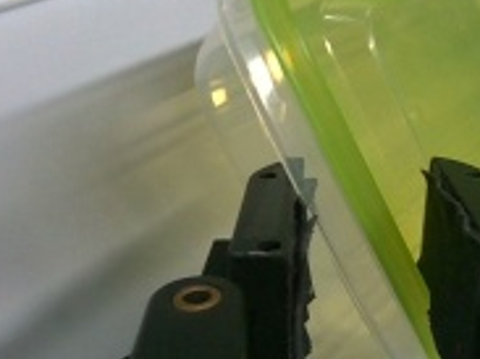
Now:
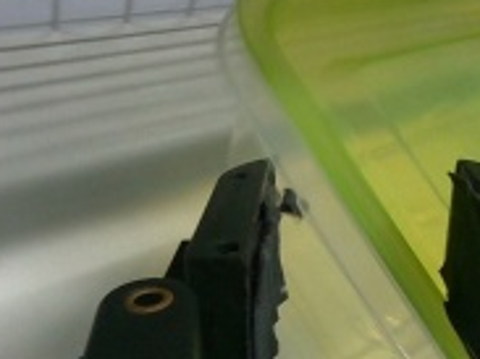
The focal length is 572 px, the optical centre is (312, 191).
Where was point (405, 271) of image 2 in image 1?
moved
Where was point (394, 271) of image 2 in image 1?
moved
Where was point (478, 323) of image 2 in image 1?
on the gripper
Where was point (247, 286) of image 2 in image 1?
on the gripper
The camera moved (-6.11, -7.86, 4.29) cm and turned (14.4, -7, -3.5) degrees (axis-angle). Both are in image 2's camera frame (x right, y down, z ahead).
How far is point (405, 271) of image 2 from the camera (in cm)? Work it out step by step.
Match in image 1: it moved, so can't triangulate
Estimated depth ≈ 10.3 cm
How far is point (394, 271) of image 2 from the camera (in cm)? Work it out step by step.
Match in image 1: it moved, so can't triangulate
Estimated depth ≈ 10.3 cm
